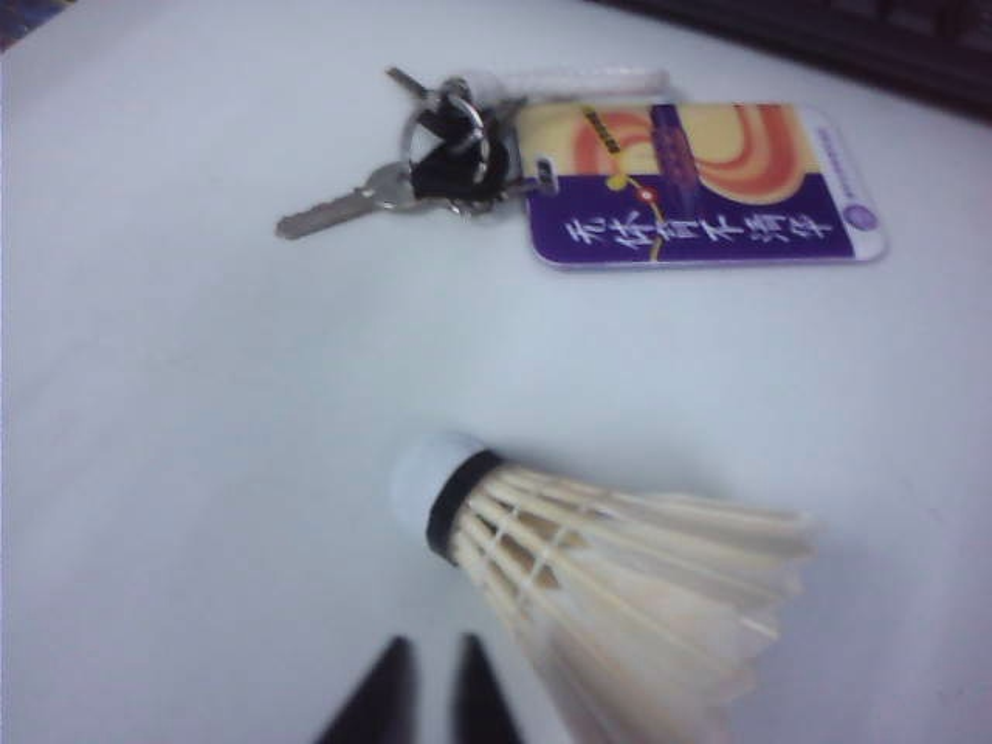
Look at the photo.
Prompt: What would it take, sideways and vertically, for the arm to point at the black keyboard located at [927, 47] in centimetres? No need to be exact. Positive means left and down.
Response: (-15, -6)

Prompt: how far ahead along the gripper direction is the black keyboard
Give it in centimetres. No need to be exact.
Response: 20

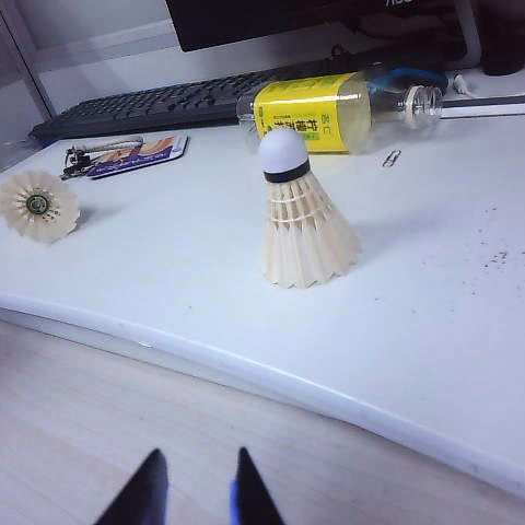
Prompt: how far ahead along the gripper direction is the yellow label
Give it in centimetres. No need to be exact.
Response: 36

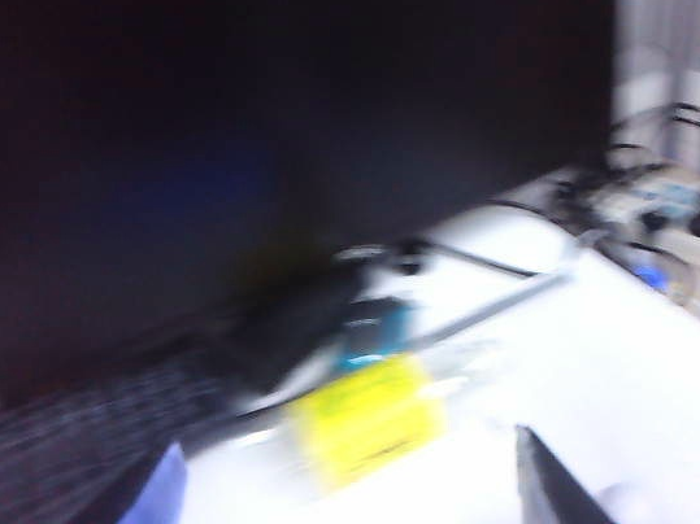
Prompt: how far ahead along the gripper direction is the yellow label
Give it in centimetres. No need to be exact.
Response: 21

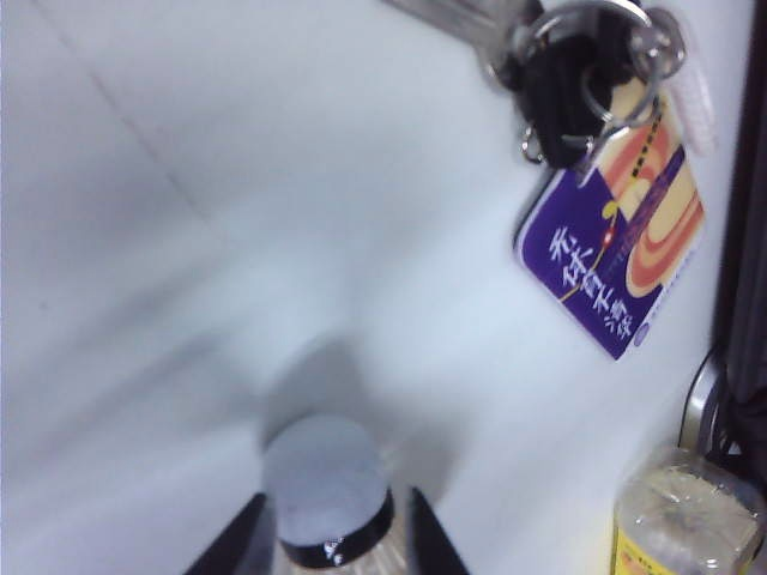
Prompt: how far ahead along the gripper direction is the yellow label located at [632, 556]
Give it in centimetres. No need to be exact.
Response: 12

